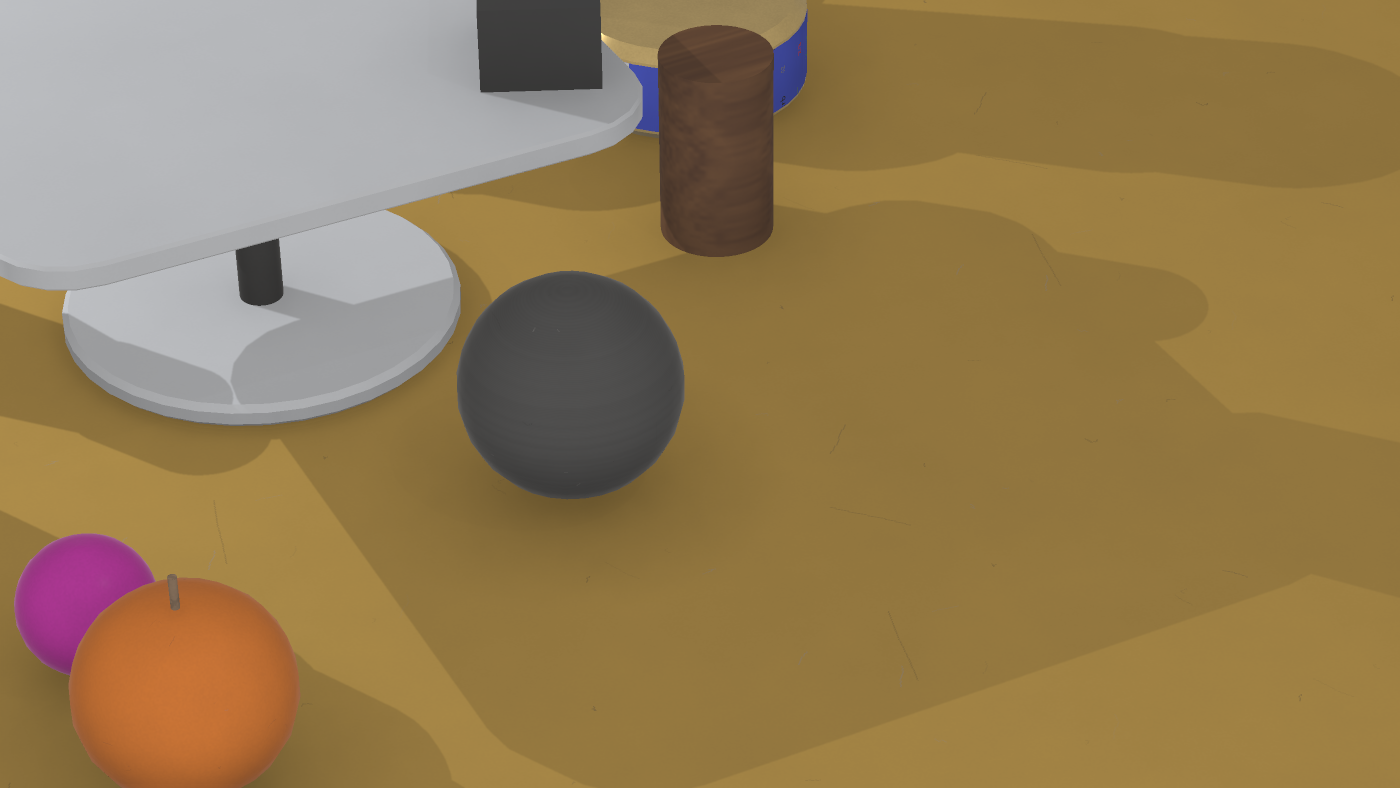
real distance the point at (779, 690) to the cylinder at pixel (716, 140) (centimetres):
22.5
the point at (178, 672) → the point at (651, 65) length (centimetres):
36.3
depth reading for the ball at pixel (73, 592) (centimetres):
102.2
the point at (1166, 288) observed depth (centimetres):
120.2
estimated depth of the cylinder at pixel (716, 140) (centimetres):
119.4
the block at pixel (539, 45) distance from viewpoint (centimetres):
111.3
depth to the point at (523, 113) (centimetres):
111.1
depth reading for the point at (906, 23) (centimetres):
134.4
